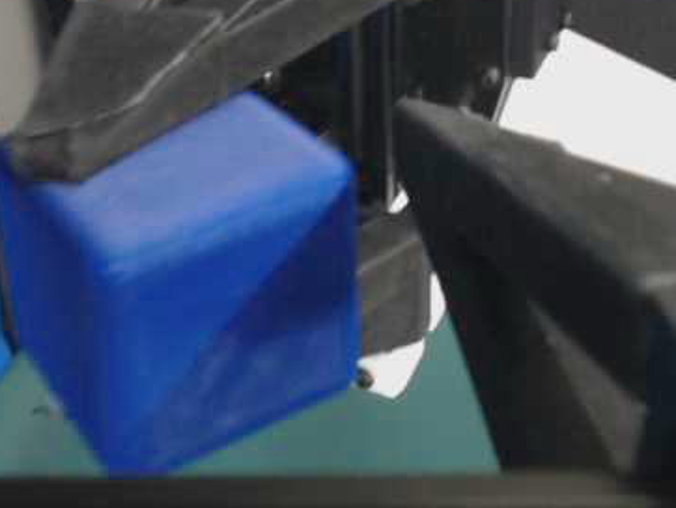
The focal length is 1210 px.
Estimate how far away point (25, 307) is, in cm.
17.6
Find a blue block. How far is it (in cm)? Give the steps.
Location: (183, 281)
Edge pixels: (153, 142), (235, 437)
Apparent size = sqrt((235 - 153)**2 + (437 - 142)**2) = 306 px
Real size ~ 4.1 cm
Depth = focal length * real size / apparent size = 1210 * 4.1 / 306 = 16.2 cm
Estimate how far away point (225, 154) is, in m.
0.164
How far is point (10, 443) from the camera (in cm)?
68.9
